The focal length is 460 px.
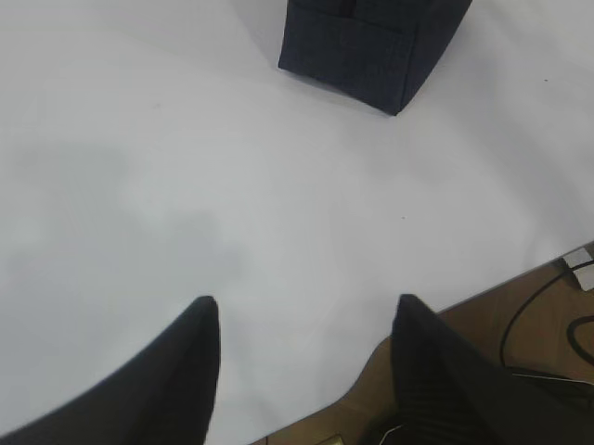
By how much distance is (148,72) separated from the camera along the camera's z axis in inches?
16.82

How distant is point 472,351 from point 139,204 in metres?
0.325

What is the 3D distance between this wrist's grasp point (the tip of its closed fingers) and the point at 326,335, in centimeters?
21.4

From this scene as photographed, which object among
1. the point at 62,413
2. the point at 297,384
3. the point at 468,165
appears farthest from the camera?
the point at 468,165

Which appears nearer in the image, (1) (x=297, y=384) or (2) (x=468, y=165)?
(1) (x=297, y=384)

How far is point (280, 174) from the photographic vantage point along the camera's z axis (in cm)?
38.1

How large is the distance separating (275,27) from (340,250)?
9.40 inches

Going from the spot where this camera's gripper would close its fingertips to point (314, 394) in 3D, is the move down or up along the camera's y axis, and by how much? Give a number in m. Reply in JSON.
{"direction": "down", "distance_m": 0.091}

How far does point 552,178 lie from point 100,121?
38.9cm

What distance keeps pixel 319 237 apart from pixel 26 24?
36.3cm

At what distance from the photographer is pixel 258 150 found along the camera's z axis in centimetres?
39.1

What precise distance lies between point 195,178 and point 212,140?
39mm

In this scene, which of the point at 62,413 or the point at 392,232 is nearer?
the point at 62,413

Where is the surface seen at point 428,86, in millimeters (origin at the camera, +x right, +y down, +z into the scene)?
(120, -110, 420)

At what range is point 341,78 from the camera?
0.394 m

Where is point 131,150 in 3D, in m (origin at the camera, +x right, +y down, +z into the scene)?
(-0.141, -0.048, 0.391)

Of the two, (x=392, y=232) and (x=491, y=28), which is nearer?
(x=392, y=232)

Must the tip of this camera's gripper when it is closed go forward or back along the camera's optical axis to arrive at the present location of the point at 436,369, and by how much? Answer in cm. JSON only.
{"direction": "back", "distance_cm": 3.4}

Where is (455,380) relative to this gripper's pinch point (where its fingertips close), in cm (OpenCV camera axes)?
(2.4, -0.6, -4.1)

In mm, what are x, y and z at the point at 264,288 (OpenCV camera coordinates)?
(-25, 61, 340)

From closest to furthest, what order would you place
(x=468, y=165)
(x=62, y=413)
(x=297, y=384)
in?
(x=62, y=413)
(x=297, y=384)
(x=468, y=165)

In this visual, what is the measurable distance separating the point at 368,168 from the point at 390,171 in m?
0.018

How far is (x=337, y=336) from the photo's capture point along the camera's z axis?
1.070 ft

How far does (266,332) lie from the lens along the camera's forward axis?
1.071ft

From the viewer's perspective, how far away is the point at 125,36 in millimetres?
446

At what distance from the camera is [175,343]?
0.091 metres

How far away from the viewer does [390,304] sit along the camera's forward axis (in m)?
0.336
